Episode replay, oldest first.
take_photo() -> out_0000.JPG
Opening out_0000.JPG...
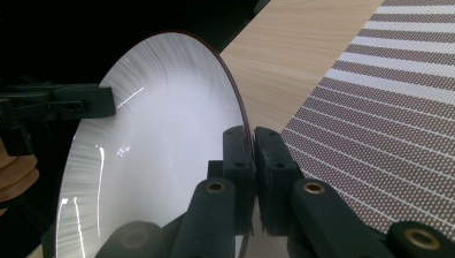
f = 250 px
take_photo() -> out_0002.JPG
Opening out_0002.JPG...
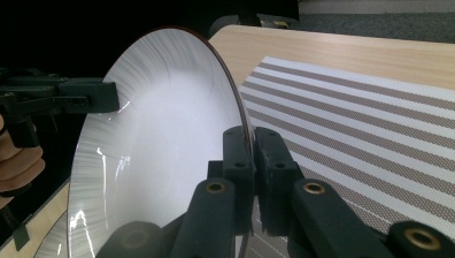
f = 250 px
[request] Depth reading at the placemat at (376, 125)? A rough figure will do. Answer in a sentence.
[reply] The distance between the lens and the placemat at (376, 125) is 27 centimetres.
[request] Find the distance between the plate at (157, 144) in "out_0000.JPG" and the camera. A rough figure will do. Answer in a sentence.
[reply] The plate at (157, 144) in "out_0000.JPG" lies at roughly 19 centimetres from the camera.
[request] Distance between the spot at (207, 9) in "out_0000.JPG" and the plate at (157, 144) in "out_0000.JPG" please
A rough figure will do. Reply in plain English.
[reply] Straight-line distance, the spot at (207, 9) in "out_0000.JPG" to the plate at (157, 144) in "out_0000.JPG": 123 centimetres.
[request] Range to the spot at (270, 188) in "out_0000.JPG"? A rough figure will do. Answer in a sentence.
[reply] The range from the camera to the spot at (270, 188) in "out_0000.JPG" is 8 centimetres.
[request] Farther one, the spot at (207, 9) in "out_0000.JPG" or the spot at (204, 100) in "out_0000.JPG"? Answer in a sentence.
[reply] From the camera's viewpoint, the farther of the spot at (207, 9) in "out_0000.JPG" and the spot at (204, 100) in "out_0000.JPG" is the spot at (207, 9) in "out_0000.JPG".
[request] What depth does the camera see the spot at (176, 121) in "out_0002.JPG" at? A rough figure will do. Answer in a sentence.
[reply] From where the picture was taken, the spot at (176, 121) in "out_0002.JPG" is about 18 centimetres away.
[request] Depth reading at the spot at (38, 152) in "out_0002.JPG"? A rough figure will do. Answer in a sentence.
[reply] The z-distance from the camera to the spot at (38, 152) in "out_0002.JPG" is 22 centimetres.
